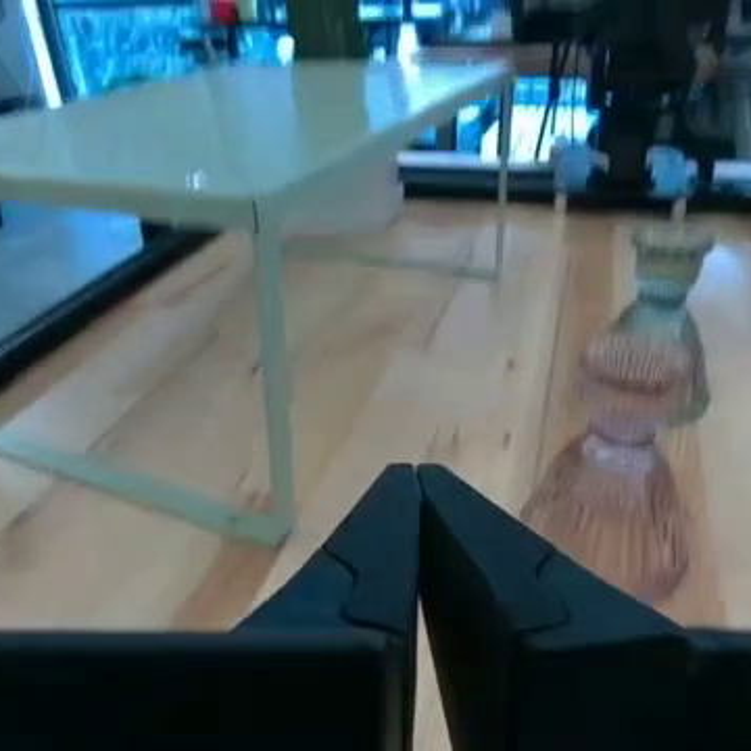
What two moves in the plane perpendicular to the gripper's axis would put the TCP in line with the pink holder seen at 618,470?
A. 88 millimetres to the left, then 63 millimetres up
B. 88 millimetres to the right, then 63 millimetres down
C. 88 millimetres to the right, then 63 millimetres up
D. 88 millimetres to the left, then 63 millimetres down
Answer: B.
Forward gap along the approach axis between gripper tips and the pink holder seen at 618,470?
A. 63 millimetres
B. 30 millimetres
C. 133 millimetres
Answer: C.
